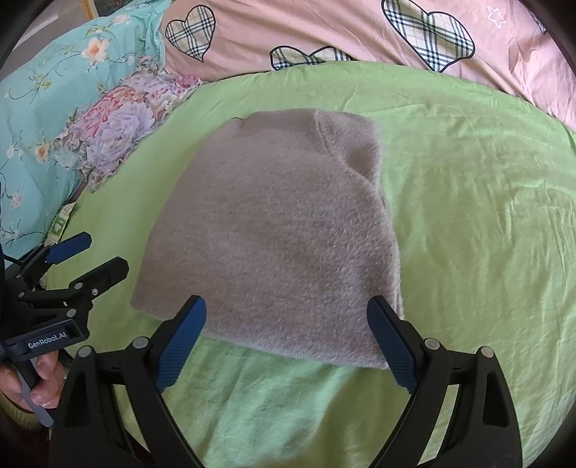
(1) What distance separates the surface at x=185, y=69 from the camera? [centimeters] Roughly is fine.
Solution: 49 cm
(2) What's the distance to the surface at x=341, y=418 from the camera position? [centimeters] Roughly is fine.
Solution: 12 cm
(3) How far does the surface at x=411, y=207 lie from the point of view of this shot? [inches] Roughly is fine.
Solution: 8 in
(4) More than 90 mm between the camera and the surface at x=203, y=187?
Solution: Yes
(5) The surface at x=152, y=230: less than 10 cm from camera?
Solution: No
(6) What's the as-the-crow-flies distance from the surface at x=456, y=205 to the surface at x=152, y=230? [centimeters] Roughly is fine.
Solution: 31 cm
